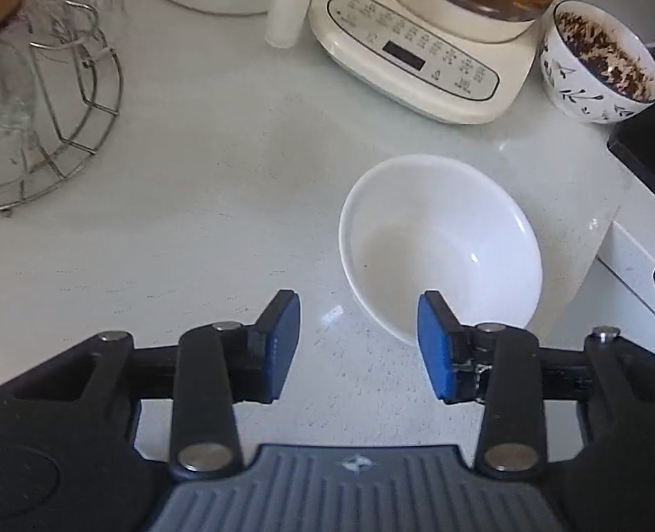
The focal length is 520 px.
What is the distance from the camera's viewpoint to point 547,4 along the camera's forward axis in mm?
348

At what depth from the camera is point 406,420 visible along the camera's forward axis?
0.282m

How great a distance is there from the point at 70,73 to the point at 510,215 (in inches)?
11.97

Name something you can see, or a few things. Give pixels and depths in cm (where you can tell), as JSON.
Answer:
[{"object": "patterned bowl", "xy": [601, 63]}, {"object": "pale table", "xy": [195, 191], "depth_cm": 30.5}, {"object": "empty white bowl", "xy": [441, 241], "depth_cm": 32.8}]

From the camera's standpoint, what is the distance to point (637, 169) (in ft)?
1.340

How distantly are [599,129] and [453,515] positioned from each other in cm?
46.7

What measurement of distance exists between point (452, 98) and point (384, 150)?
61 millimetres

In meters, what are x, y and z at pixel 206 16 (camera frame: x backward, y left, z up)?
(-0.362, 0.097, 0.190)

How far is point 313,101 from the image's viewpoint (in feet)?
1.161

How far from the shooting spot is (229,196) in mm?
310

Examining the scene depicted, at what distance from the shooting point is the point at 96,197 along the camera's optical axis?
0.287 meters

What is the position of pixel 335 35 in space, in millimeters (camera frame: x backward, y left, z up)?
(-337, -4, 161)

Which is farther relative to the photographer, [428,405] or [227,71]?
[227,71]

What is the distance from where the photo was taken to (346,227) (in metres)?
0.264

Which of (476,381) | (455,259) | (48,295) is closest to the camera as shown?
(476,381)

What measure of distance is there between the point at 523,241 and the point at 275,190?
154 mm

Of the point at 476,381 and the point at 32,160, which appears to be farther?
the point at 32,160

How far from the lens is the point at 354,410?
10.94 inches
